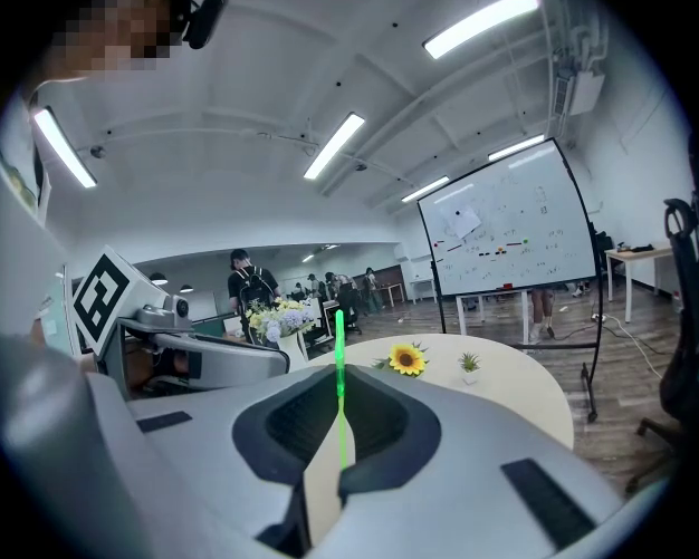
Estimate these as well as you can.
Distance of pixel (404, 211) from camera < 2 meters? Write 1 for yes and 0 for no.
=> 0
Checking: how far is pixel (470, 189) from my camera right now?
=> Approximately 1.00 meters.
How do pixel (279, 301) and pixel (413, 212) compare, which is closer to the camera?
=> pixel (279, 301)
Of pixel (256, 261) and pixel (294, 162), which one is farther from the camera?
=> pixel (256, 261)
Guess how far pixel (288, 172) is from the lens.
=> Roughly 2.87 meters from the viewpoint.
Pixel (470, 189) from pixel (404, 211), distance?
=> Approximately 4.17 meters.
Find the distance between pixel (279, 301) and pixel (294, 162).
=> Around 3.11 meters.
